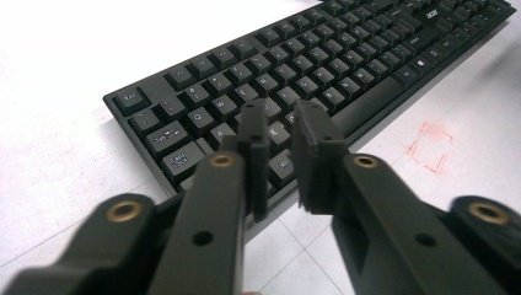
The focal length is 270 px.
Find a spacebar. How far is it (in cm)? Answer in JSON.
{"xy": [364, 107], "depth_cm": 19.6}
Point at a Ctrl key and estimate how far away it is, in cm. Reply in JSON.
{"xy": [180, 162], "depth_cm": 15.4}
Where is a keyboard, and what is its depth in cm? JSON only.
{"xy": [348, 57], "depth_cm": 22.1}
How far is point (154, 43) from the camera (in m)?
0.237
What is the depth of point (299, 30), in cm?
23.9
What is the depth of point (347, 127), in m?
0.184
